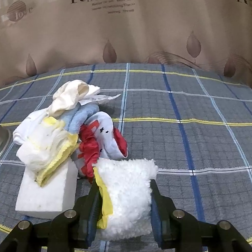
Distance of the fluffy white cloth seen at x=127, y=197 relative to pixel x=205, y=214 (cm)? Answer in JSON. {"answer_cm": 12.1}
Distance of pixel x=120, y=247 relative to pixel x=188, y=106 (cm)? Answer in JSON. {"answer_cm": 28.9}
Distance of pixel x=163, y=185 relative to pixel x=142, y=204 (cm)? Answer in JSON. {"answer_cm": 10.3}
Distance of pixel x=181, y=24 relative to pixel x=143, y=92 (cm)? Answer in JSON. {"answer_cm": 26.9}
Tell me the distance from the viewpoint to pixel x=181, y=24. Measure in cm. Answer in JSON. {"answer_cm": 39.1}
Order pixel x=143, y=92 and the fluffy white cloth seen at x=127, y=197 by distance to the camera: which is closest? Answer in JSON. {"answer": "fluffy white cloth seen at x=127, y=197"}
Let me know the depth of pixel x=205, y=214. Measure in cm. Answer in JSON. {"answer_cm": 14.5}
